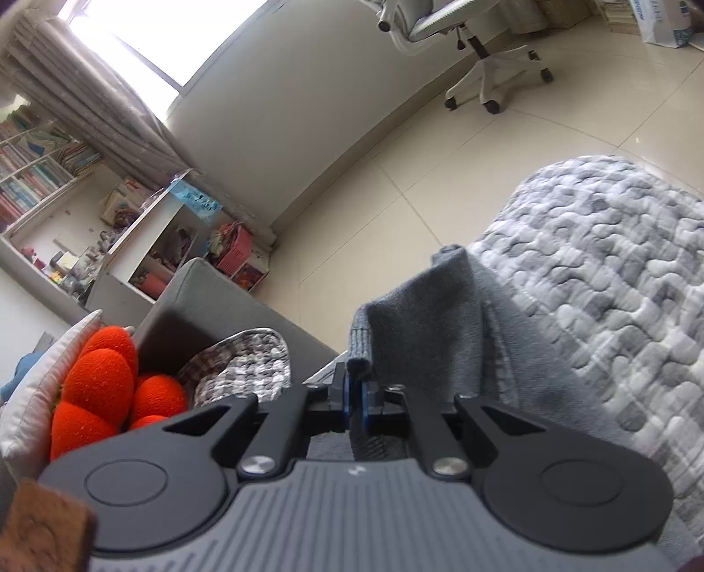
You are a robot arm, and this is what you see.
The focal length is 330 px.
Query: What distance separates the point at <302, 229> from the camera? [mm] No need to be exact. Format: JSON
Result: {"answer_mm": 1781}
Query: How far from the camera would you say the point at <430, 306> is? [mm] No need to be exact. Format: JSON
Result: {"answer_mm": 162}
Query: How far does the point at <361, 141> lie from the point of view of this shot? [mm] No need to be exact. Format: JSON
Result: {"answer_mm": 1756}
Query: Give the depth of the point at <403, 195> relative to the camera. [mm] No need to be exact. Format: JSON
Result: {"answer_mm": 1236}
